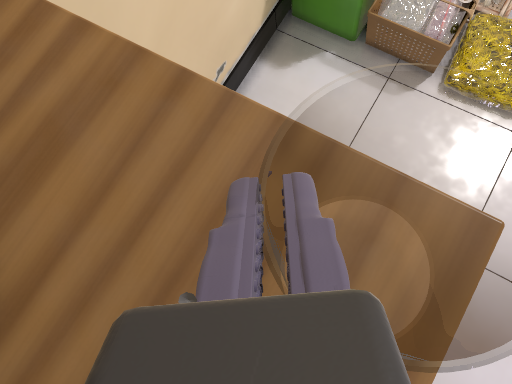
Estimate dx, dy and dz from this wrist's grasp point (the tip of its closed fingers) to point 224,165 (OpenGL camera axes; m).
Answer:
(-0.031, 0.021, -0.166)

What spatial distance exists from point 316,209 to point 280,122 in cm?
21.2

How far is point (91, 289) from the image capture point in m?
0.316

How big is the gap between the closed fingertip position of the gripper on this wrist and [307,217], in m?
0.040

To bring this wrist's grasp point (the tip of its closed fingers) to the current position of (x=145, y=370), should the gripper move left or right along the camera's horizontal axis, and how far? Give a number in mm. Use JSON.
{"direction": "left", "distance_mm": 17}

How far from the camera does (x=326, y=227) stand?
0.407 ft

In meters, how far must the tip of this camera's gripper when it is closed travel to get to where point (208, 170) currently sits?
0.172

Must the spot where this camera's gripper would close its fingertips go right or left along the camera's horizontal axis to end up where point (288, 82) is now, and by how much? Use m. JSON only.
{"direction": "right", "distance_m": 0.095}

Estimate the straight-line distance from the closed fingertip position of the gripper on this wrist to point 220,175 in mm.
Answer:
168

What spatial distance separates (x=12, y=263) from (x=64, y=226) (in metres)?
0.046

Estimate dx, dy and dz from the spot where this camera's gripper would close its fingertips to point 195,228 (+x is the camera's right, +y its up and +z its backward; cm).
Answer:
(-5.1, -2.6, -15.3)

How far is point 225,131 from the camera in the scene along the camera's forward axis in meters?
0.343

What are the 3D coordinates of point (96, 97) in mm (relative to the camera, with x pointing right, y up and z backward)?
(-133, 79, -364)

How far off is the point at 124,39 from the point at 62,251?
0.615 ft

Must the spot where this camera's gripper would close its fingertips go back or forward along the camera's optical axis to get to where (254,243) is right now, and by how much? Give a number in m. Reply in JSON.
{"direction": "back", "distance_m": 0.046}

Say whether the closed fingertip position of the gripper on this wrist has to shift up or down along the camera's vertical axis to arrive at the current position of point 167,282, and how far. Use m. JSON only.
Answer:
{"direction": "down", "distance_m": 0.064}

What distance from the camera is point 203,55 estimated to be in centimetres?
110.9

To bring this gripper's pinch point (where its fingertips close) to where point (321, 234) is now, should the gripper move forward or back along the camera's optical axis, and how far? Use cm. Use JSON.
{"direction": "back", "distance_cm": 4.7}

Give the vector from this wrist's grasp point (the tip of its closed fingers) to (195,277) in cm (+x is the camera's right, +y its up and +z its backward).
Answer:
(-5.0, -6.0, -14.2)

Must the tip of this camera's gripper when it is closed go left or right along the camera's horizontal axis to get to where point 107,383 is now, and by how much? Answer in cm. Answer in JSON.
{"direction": "left", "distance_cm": 2.0}
